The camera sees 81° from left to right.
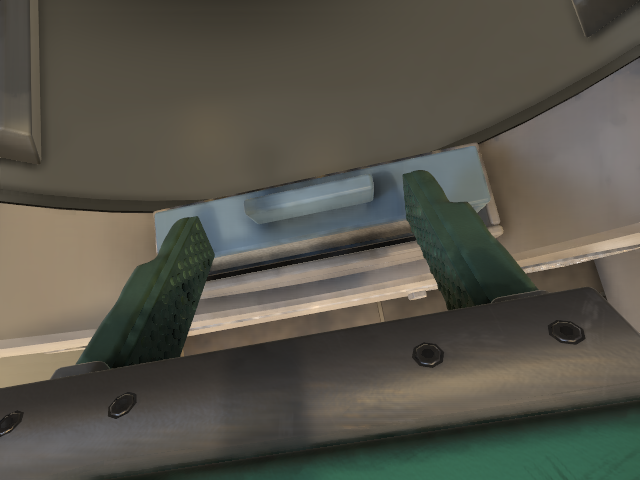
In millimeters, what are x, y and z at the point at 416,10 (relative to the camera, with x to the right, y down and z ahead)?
(81, -191, 315)

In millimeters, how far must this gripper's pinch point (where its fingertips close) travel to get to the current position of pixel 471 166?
90

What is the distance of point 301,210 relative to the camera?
0.179 m

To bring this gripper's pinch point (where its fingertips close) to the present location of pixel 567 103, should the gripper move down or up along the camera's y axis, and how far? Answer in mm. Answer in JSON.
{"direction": "up", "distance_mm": 62}

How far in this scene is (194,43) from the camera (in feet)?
1.138

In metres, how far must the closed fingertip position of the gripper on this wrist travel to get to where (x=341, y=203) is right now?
0.033

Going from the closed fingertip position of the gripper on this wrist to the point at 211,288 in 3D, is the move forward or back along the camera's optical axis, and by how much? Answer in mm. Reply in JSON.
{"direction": "forward", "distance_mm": 68}

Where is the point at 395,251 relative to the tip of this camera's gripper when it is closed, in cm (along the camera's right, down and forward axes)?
(4.9, 1.6, 5.8)

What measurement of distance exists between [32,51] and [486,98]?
1.011ft

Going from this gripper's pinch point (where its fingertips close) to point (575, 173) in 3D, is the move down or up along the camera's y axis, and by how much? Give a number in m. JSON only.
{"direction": "up", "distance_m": 0.025}

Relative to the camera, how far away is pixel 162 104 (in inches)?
12.64

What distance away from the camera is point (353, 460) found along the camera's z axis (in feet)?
0.155

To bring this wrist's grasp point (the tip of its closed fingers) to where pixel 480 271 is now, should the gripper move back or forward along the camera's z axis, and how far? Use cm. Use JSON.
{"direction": "back", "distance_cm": 6.3}

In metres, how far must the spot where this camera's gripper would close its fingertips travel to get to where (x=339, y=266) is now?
0.070

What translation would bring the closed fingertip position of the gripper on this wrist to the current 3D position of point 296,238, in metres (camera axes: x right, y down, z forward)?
(-0.005, 0.009, 0.036)

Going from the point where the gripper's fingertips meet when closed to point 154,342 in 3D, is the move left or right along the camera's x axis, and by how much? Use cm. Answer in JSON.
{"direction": "left", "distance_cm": 3.8}

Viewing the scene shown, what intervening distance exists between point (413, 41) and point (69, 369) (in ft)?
1.082

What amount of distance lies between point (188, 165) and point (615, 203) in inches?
11.40

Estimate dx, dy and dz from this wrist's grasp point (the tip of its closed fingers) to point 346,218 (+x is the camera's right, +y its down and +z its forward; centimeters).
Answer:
(2.0, -0.1, 3.5)

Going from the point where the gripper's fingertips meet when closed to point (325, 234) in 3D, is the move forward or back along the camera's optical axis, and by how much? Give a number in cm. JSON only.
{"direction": "forward", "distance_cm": 3.6}
